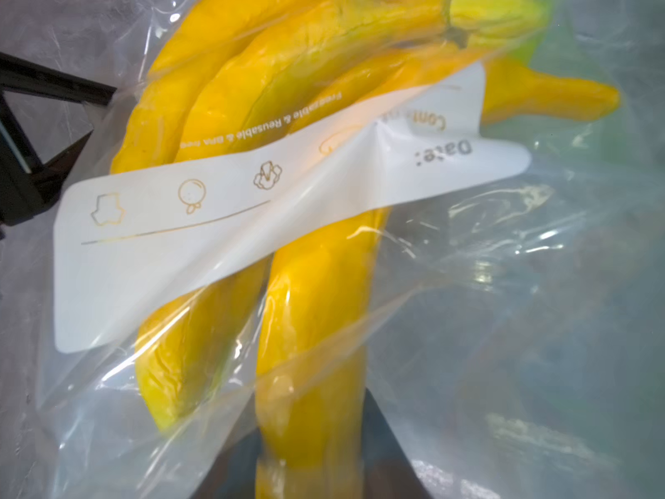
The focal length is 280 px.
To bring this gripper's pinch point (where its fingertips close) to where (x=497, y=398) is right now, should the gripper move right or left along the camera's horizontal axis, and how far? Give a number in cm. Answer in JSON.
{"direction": "right", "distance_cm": 8.3}

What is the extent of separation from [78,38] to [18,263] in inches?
8.93

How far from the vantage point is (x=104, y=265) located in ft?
0.291

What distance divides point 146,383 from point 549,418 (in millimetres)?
164

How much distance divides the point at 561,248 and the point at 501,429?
0.083 m

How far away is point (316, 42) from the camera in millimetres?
98

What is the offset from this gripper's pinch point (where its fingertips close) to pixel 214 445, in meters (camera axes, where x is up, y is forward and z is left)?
(-0.049, 0.050, 0.057)

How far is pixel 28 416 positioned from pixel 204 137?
29.6 centimetres

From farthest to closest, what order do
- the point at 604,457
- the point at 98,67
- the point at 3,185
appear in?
the point at 98,67 → the point at 604,457 → the point at 3,185

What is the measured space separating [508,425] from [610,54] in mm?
173

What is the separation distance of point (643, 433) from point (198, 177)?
0.197 metres

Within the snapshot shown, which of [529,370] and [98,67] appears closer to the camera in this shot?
[529,370]

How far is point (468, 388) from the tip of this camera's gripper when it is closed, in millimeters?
87

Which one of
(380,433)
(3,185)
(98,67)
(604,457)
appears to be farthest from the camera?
(98,67)

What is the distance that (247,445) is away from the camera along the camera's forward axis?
2.69 inches

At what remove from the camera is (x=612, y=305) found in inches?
5.22

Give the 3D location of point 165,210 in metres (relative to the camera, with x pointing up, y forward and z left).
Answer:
(0.012, 0.090, 0.056)

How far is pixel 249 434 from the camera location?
2.79 inches

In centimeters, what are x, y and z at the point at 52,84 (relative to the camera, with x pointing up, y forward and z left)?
(7.7, 12.7, 14.0)

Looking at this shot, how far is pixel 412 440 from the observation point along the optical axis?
14.5cm

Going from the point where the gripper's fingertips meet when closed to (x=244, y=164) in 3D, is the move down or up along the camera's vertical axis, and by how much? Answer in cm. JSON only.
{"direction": "up", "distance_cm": 7.5}

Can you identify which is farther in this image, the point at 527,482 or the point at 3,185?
the point at 527,482

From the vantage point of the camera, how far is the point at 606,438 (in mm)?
128

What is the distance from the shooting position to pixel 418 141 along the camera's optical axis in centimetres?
7.0

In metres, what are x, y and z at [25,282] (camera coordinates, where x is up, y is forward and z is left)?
(-0.030, 0.243, 0.292)

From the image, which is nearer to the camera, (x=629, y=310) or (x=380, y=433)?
(x=380, y=433)

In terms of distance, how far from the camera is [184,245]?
0.282 feet
